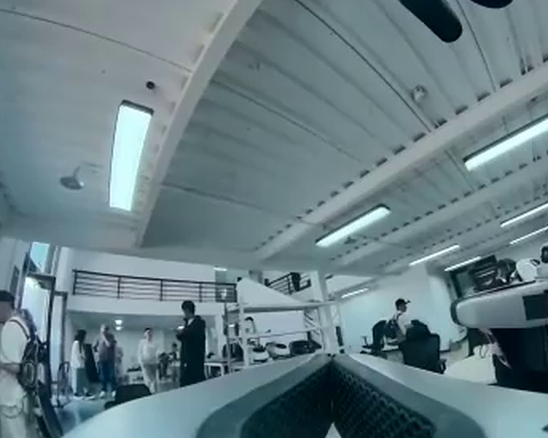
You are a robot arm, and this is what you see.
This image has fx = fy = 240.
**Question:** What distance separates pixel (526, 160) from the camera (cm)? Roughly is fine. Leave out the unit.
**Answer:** 214

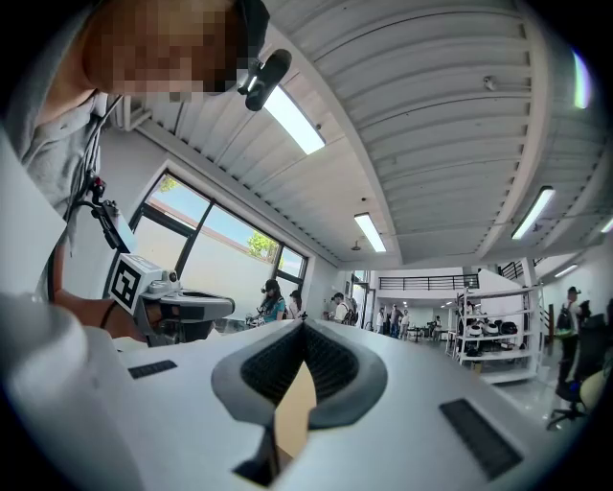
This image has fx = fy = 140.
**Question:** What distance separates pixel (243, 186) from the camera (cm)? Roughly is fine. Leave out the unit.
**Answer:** 218

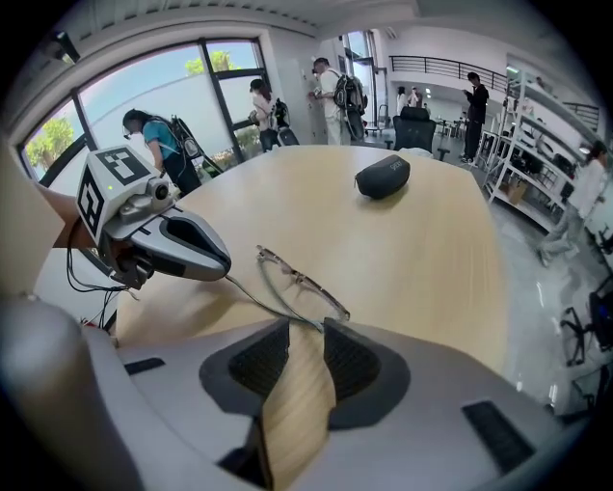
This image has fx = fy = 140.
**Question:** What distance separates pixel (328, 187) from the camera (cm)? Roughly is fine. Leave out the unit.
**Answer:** 32

